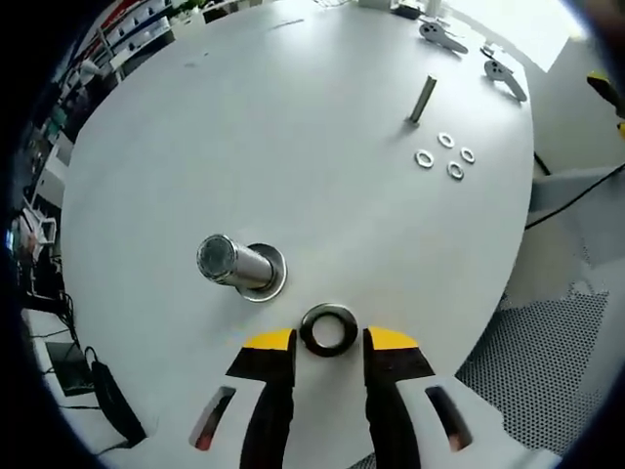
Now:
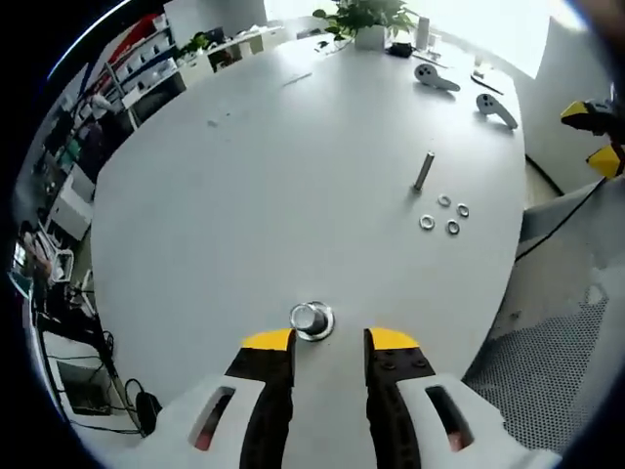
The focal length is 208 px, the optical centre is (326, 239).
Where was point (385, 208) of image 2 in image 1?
[373, 135]
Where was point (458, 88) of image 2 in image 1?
[465, 50]
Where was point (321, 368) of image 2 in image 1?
hidden
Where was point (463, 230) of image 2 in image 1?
[468, 176]
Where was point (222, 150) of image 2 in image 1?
[197, 84]
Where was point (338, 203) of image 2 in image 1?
[315, 125]
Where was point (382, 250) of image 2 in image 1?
[366, 181]
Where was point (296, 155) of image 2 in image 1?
[274, 82]
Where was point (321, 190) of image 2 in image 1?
[297, 112]
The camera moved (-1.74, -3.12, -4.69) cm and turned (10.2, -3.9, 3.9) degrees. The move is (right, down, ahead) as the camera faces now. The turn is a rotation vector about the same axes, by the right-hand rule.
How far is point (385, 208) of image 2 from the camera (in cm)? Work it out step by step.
Match in image 1: (373, 135)
Lens distortion: too large to triangulate
Depth ≈ 22.6 cm
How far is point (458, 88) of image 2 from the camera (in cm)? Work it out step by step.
Match in image 1: (465, 50)
Lens distortion: too large to triangulate
Depth ≈ 34.7 cm
